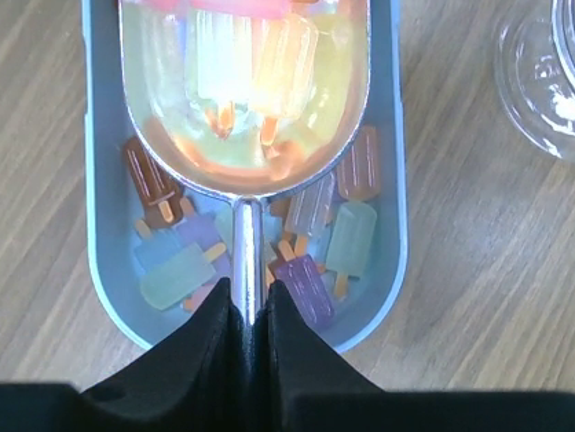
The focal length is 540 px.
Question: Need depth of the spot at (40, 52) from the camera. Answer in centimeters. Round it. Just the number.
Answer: 22

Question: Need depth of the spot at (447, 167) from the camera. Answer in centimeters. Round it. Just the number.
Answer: 22

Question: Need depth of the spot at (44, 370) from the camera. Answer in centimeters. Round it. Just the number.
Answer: 21

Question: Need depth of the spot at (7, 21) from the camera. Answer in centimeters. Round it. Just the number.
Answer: 22

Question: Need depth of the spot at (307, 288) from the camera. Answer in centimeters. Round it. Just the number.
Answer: 20

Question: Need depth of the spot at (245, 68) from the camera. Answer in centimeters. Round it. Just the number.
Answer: 14

